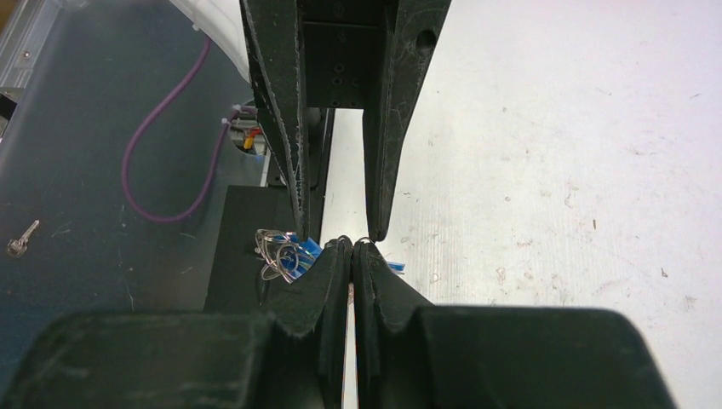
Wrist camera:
greater camera distance (the spot at (511, 110), the spot at (346, 53)): the spot at (511, 110)
greater camera distance (the spot at (216, 309), the spot at (525, 91)): the spot at (525, 91)
range to the loose silver key at (20, 239): 49.5cm
distance from camera to the spot at (55, 223): 50.2cm
direct distance the loose silver key at (20, 239)–the spot at (216, 309): 30.0cm
the spot at (174, 290) camera range: 46.1cm
the spot at (575, 205) range from camera: 47.2cm
